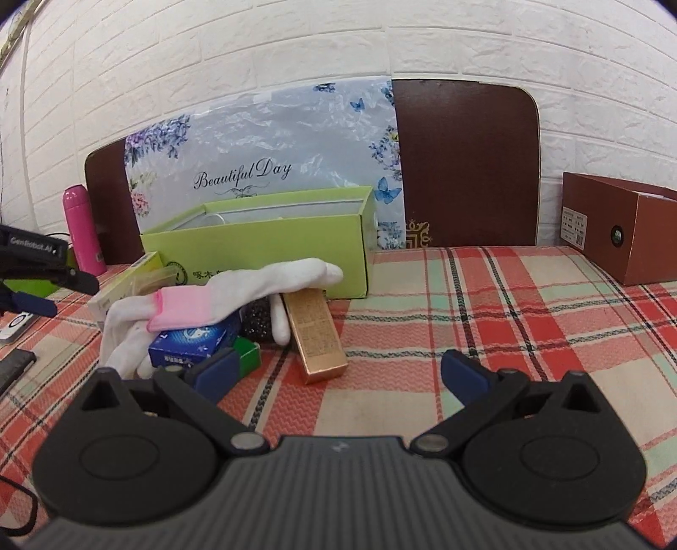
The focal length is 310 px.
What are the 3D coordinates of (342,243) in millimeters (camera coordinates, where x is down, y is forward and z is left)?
(-29, 299, -3)

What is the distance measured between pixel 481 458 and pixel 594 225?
422 millimetres

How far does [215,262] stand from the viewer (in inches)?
13.20

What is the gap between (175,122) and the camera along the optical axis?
43.3cm

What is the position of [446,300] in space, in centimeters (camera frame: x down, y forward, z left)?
(2.7, 30.7, -10.9)

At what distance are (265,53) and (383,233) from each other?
1.120 ft

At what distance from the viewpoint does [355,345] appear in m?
0.26

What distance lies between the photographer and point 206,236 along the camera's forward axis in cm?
32.2

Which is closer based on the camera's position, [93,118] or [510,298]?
[510,298]

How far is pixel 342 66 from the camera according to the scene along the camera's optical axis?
0.39 meters

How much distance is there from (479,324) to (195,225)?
1.378ft

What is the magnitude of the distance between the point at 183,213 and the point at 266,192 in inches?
5.17

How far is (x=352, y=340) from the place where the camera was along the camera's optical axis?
26.7 centimetres

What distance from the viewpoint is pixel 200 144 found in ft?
1.45

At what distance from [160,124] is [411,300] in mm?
499

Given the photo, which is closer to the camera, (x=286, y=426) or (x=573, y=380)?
(x=573, y=380)

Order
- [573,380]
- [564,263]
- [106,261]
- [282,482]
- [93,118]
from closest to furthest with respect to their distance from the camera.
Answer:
[282,482], [573,380], [564,263], [93,118], [106,261]

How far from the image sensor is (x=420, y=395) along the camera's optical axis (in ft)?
0.66

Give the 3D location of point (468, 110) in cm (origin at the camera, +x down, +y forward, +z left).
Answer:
(-22.7, 36.7, -17.9)

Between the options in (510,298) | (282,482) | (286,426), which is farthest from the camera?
(510,298)

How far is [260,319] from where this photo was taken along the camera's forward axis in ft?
0.85

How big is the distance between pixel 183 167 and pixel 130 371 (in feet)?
1.22

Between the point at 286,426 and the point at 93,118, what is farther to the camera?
the point at 93,118
